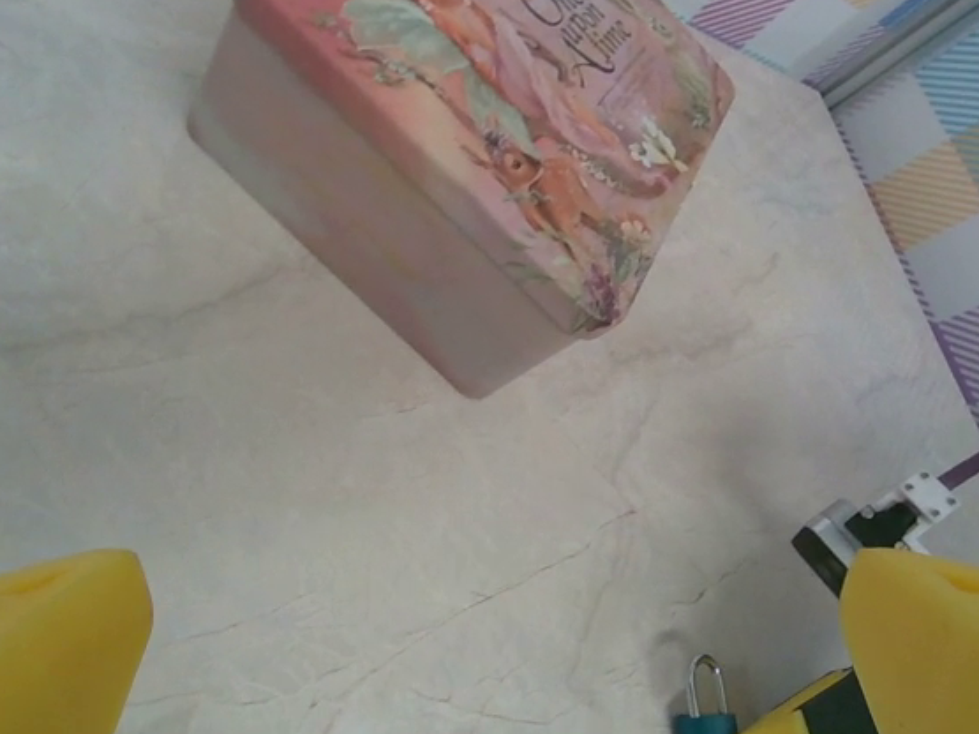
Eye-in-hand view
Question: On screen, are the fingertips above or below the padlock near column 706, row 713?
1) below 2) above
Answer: 2) above

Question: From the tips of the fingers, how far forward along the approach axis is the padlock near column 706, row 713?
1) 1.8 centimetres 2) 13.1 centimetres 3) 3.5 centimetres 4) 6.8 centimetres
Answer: 2) 13.1 centimetres

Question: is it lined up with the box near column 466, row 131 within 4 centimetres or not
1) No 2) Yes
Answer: 2) Yes

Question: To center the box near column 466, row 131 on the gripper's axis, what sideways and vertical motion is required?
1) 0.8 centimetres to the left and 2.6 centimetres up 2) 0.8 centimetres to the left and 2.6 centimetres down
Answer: 1) 0.8 centimetres to the left and 2.6 centimetres up

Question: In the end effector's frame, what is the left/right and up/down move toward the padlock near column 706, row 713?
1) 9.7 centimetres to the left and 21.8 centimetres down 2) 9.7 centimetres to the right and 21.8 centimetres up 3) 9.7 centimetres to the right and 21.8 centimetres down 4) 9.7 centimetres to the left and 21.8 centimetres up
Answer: 3) 9.7 centimetres to the right and 21.8 centimetres down

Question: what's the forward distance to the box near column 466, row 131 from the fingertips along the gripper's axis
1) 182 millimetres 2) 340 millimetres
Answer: 1) 182 millimetres

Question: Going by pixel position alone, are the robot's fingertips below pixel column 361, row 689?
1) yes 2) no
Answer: 2) no

